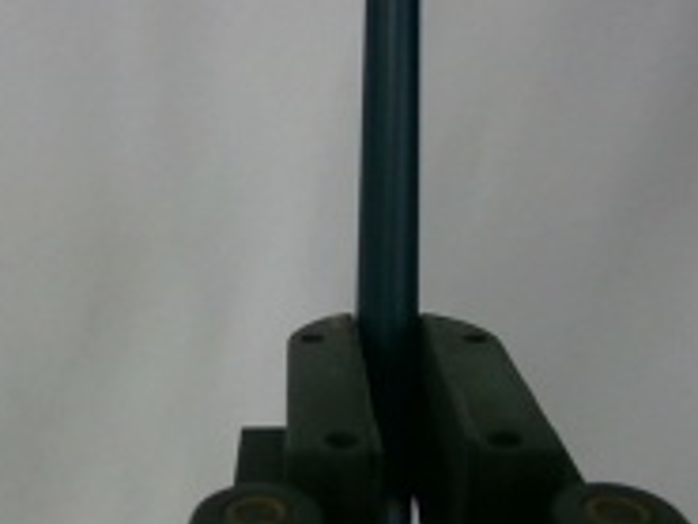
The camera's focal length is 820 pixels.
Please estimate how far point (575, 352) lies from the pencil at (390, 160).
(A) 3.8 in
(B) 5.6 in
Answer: (A) 3.8 in
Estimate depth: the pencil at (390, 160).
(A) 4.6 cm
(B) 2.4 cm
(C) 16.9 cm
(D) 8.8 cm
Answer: (D) 8.8 cm
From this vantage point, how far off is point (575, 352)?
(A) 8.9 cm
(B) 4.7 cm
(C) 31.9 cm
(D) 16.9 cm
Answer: (D) 16.9 cm
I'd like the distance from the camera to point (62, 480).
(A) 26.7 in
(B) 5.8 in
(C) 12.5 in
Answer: (B) 5.8 in
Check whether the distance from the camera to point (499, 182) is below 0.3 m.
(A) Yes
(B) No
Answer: (A) Yes
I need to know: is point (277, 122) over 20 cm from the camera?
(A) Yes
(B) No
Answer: (B) No
